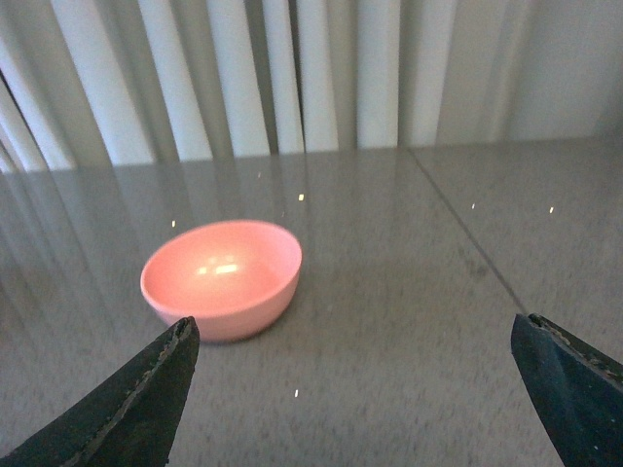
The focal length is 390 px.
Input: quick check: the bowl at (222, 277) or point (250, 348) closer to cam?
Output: point (250, 348)
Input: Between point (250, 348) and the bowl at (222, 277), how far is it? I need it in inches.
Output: 3.8 in
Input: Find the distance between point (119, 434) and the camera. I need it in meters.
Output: 0.067 m
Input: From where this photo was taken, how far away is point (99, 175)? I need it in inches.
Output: 26.2 in
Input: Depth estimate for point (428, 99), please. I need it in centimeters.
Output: 66.9 cm
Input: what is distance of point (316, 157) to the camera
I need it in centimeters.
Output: 68.1 cm
